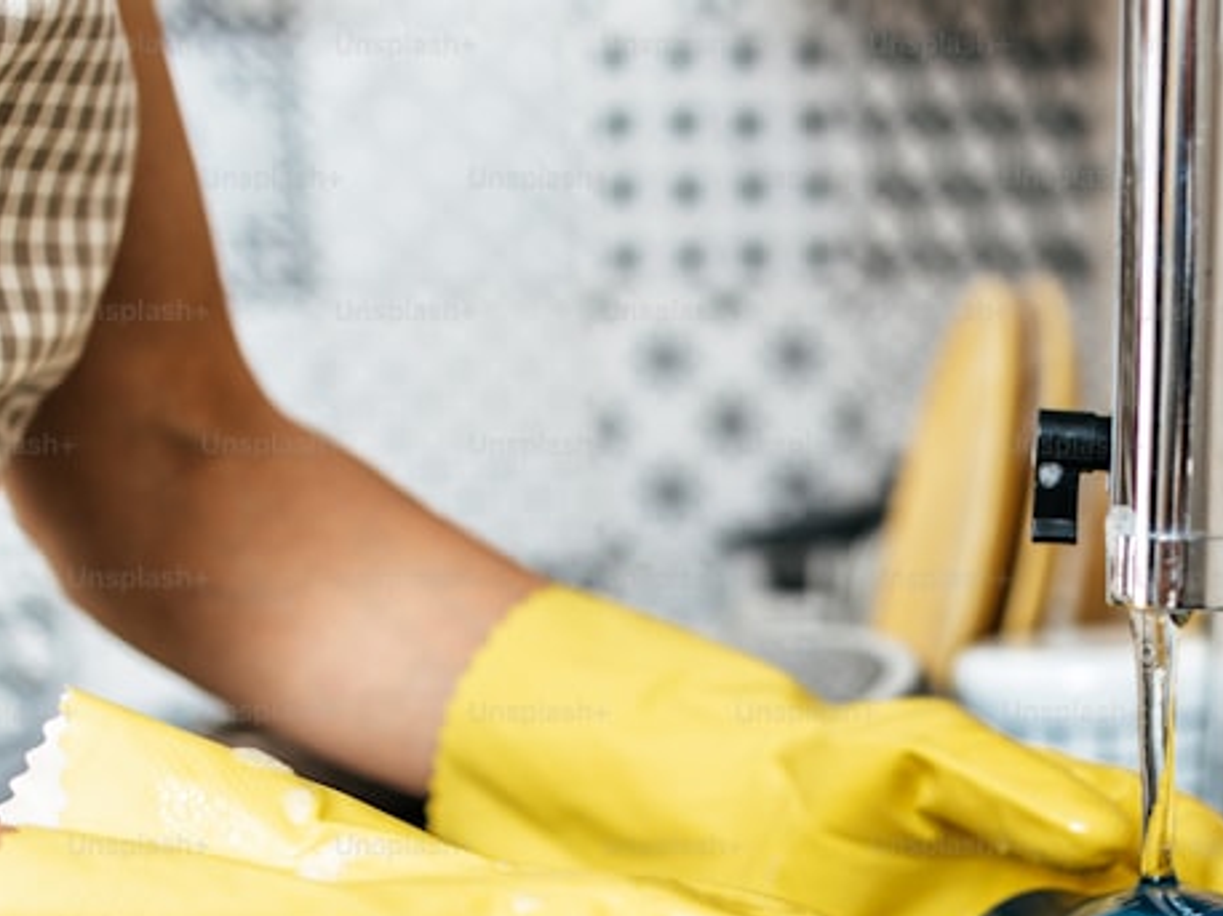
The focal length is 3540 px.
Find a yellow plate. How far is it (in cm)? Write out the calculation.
Position in the image: (957, 487)
Edges: (930, 684), (1000, 279)
Size in the image = √((1000 − 930)² + (684 − 279)²) = 411 px
Real size ≈ 17.1 cm
Distance from the camera = focal length × real size ÷ size in the image = 3540 × 17.1 ÷ 411 = 147.3 cm
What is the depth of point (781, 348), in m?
1.817
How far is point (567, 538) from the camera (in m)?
1.831
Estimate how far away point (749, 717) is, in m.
1.003
